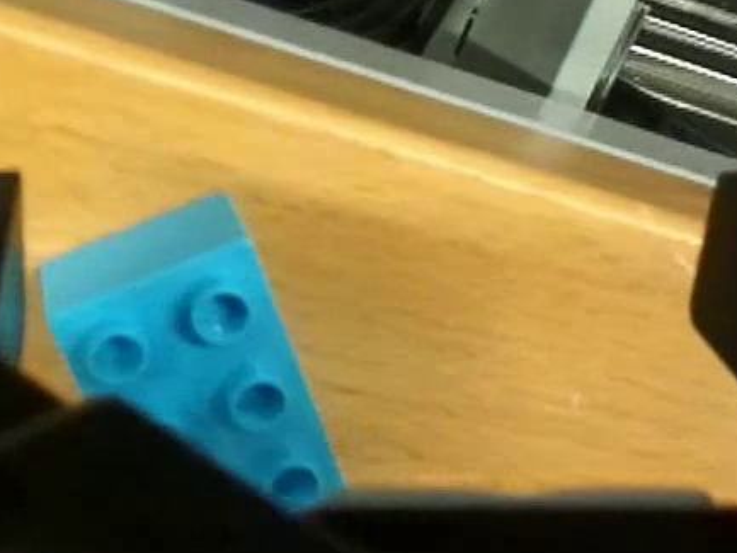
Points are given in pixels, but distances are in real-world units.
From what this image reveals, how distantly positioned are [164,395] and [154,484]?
68mm

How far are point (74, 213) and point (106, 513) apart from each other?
11.2 centimetres

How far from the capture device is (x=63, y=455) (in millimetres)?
91

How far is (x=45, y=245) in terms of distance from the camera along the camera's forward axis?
192 mm

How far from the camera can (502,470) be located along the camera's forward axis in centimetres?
23.9

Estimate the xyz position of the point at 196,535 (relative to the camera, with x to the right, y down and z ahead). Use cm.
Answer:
(-1.2, 1.7, 8.5)

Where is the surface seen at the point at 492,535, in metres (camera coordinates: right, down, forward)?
(0.009, 0.019, 0.098)

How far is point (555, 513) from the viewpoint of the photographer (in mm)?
101

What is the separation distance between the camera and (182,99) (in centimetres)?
18.8

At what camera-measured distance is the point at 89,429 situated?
94 millimetres

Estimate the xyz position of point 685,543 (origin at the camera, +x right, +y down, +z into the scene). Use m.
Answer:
(0.022, 0.019, 0.099)

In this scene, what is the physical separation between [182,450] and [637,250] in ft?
0.468

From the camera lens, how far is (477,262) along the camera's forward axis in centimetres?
21.6

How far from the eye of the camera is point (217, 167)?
0.638 ft

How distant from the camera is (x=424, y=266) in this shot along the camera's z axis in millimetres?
213
